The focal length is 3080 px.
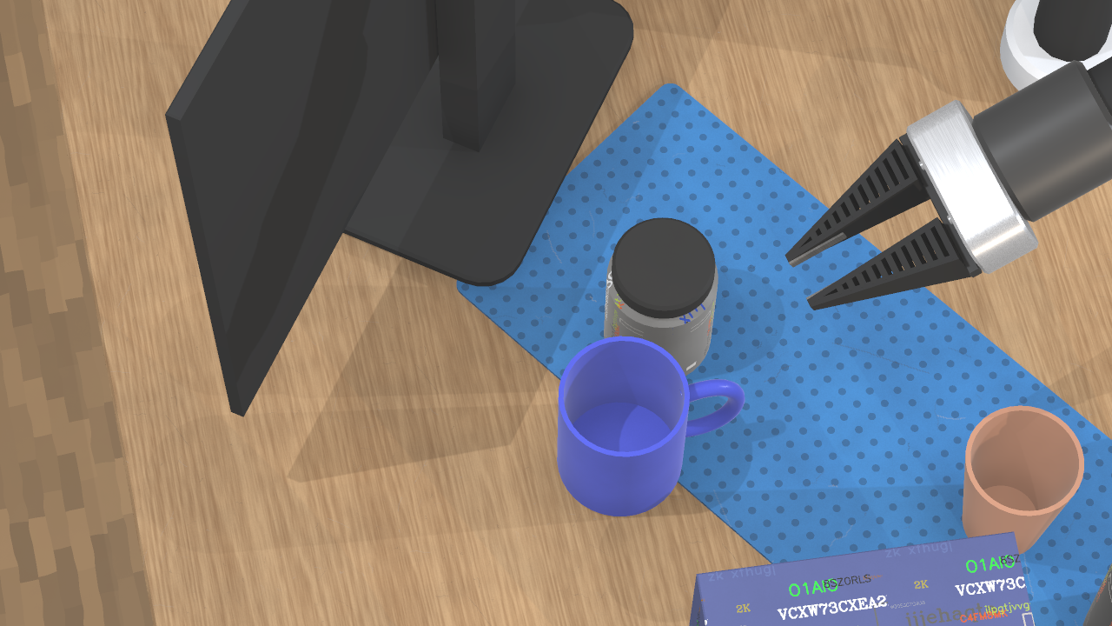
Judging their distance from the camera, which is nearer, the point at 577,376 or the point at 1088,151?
the point at 1088,151

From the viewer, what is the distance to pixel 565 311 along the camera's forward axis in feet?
6.220

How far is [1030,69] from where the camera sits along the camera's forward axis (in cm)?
193.6

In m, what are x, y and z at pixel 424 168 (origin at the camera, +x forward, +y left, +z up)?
(1.926, 0.082, 0.090)

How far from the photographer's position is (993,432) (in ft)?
5.848

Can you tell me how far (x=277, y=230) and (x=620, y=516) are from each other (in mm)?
307

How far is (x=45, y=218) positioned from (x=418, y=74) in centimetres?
87.9

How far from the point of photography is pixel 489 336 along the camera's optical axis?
1.891m

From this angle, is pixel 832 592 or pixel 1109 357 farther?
pixel 1109 357

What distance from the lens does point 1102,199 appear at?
1.934 meters

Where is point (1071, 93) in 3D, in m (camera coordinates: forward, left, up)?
(1.558, -0.261, 0.111)

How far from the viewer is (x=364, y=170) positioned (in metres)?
1.788

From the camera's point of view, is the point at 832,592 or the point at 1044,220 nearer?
the point at 832,592

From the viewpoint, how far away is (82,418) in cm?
254.4

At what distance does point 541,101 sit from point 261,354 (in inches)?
12.23

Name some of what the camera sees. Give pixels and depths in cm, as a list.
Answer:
- jar (663, 289): 178.6 cm
- mug (628, 416): 186.2 cm

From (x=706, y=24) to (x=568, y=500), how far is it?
341 millimetres

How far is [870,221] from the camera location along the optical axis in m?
1.616
